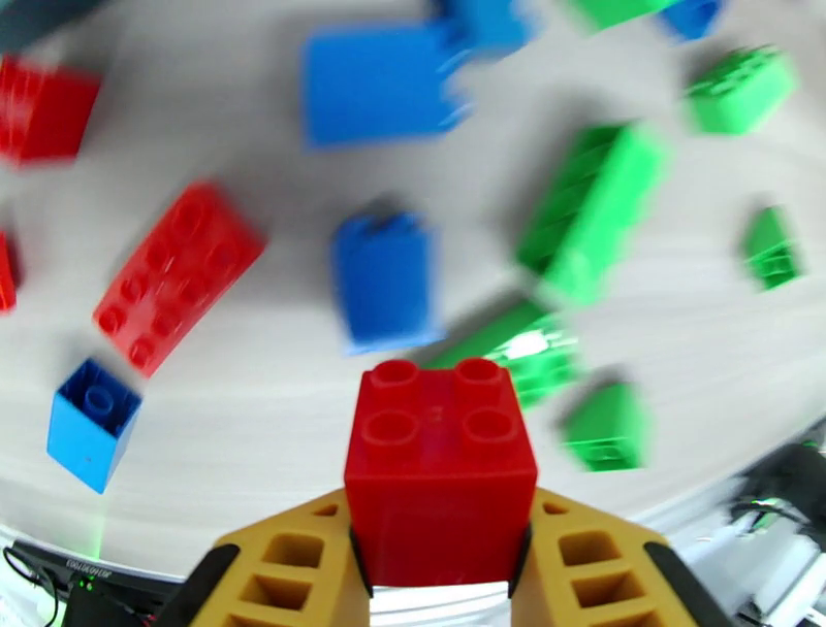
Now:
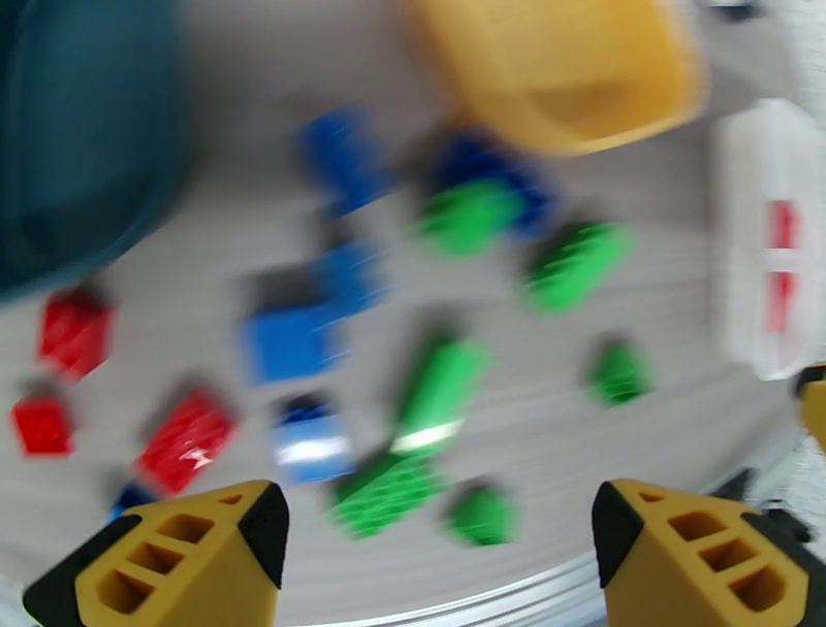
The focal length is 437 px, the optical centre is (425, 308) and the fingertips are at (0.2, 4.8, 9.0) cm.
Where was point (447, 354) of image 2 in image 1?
[619, 144]
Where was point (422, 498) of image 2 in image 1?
[550, 388]
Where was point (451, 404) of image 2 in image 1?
[608, 234]
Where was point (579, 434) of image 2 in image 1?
[725, 323]
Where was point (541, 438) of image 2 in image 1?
[689, 320]
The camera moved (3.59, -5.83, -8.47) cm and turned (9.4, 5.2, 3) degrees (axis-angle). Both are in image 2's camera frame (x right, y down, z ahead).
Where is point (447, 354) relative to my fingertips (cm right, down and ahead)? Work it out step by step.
Same point in image 1: (619, 144)
Lens distortion: too large to triangulate
Depth by eye: about 21.6 cm
Right of the camera = (x - centre x) * depth / focal length = (447 - 425) * 21.6 / 437 = 1.1 cm
Down from the camera = (y - centre y) * depth / focal length = (354 - 308) * 21.6 / 437 = 2.3 cm
From the fingertips = (right, down, depth) - fingertips = (1.1, 2.3, 21.6) - (0.2, 4.8, 9.0) = (0.9, -2.5, 12.6) cm
Would the fingertips close on that exact spot? no
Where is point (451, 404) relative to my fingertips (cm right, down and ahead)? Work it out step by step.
Same point in image 1: (608, 234)
Lens distortion: too large to triangulate
Depth by eye: about 22.0 cm
Right of the camera: about 1.4 cm
Down from the camera: about 5.0 cm
From the fingertips = (right, down, depth) - fingertips = (1.4, 5.0, 22.0) - (0.2, 4.8, 9.0) = (1.2, 0.2, 13.0) cm
Would the fingertips close on that exact spot? no
